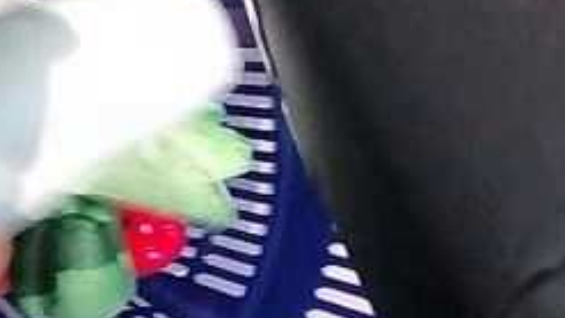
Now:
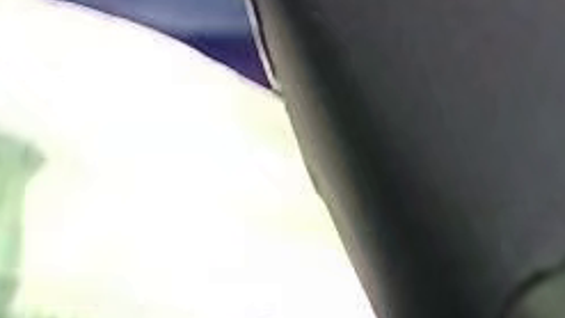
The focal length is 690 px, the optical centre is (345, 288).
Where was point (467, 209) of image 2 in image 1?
on the gripper
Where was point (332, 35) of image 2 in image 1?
on the gripper
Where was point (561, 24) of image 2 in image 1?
on the gripper
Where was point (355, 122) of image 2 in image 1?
on the gripper
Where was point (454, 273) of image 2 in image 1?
on the gripper
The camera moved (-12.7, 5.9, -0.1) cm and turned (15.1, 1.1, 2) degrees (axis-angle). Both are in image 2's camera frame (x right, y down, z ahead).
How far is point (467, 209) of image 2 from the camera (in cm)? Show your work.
Same point in image 1: it moves with the camera, so can't triangulate
Estimated depth ≈ 5.8 cm
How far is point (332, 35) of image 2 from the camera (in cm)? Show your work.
Same point in image 1: it moves with the camera, so can't triangulate
Estimated depth ≈ 7.0 cm
